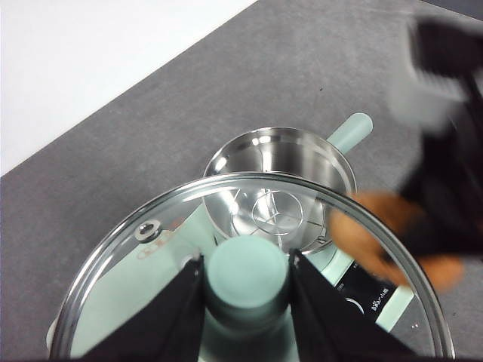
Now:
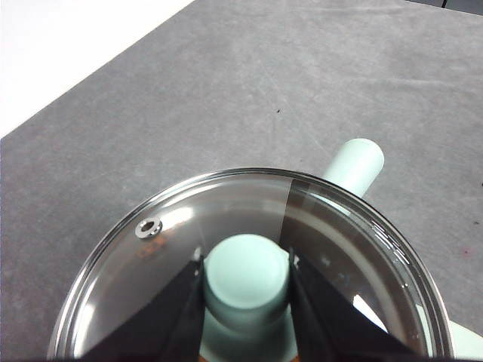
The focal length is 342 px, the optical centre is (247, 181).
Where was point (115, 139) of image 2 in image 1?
[206, 97]
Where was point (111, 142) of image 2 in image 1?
[203, 98]
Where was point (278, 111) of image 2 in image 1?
[321, 89]
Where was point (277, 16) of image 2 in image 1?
[334, 12]
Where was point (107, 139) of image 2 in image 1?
[201, 95]
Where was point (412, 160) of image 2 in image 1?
[408, 135]
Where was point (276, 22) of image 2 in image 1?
[332, 17]
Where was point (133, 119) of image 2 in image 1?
[218, 84]
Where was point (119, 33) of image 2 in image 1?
[213, 17]
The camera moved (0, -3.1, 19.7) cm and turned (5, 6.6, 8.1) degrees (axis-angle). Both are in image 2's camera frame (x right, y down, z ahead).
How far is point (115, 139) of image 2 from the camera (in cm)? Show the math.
Match in image 1: (206, 97)
Lens distortion: small
Corrected for the turn = (206, 97) rotated by (-5, -6.6, -8.1) degrees = (157, 136)
Shift in x = 157 - 115 = 42 px
Pixels from centre = 157 - 247 = -90 px
Depth = (focal length * move right - pixels from centre * move ahead) / shift = (342 * 0 - (-90) * 19.7) / 42 = (0 - (-1773)) / 42 = 1773 / 42 = 42.2 cm
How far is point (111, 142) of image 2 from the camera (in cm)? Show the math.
Match in image 1: (203, 98)
Lens distortion: small
Corrected for the turn = (203, 98) rotated by (-5, -6.6, -8.1) degrees = (154, 137)
Shift in x = 154 - 111 = 43 px
Pixels from centre = 154 - 247 = -93 px
Depth = (focal length * move right - pixels from centre * move ahead) / shift = (342 * 0 - (-93) * 19.7) / 43 = (0 - (-1832.1)) / 43 = 1832.1 / 43 = 42.6 cm
